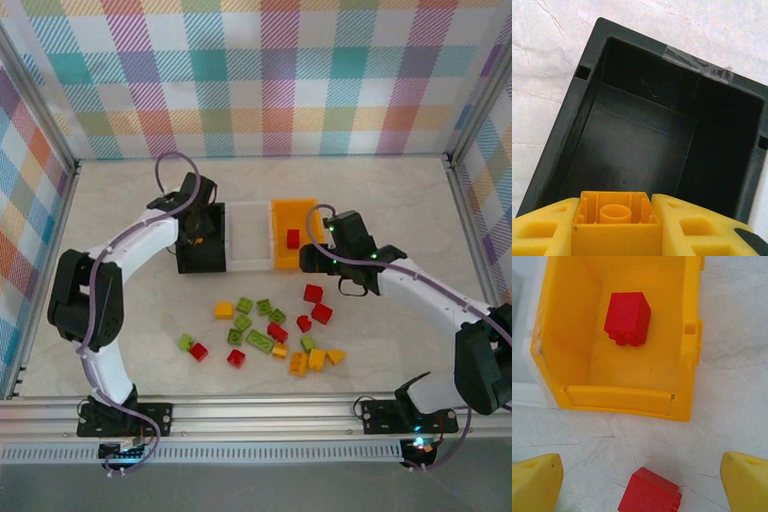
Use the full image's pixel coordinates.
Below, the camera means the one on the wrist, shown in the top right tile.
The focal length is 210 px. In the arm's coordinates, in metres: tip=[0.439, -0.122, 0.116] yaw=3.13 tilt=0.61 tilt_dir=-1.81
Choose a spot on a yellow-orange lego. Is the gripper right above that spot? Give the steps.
Yellow-orange lego: pixel (613, 234)
Spot straight below the gripper: (615, 207)
Offset right in the image ≈ -0.004 m
Offset up in the image ≈ -0.004 m
Image right, in the arm's axes = (cos(yaw), sin(yaw)) = (cos(3.13), sin(3.13)) = (-1.000, 0.012)
Image up, in the arm's axes = (-sin(yaw), cos(yaw)) = (-0.012, -1.000)
Move = offset right × image right + offset up × image up = -0.004 × (-1.000, 0.012) + (-0.004) × (-0.012, -1.000) = (0.004, 0.004) m
Target = tip + move = (0.439, -0.122) + (0.004, 0.004) = (0.443, -0.118) m
Length of the move = √(0.004² + 0.004²) = 0.006 m
Lined up (within 0.02 m)? 0.006 < 0.02, so yes
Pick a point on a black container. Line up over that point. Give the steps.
Black container: pixel (569, 133)
Spot straight below the gripper: (615, 207)
Offset right in the image ≈ -0.021 m
Offset up in the image ≈ 0.035 m
Image right, in the arm's axes = (cos(yaw), sin(yaw)) = (cos(3.13), sin(3.13)) = (-1.000, 0.012)
Image up, in the arm's axes = (-sin(yaw), cos(yaw)) = (-0.012, -1.000)
Move = offset right × image right + offset up × image up = -0.021 × (-1.000, 0.012) + 0.035 × (-0.012, -1.000) = (0.021, -0.035) m
Target = tip + move = (0.439, -0.122) + (0.021, -0.035) = (0.460, -0.157) m
Length of the move = √(0.021² + (-0.035)²) = 0.041 m
Lined up already (within 0.02 m)? 0.041 ≥ 0.02, so no
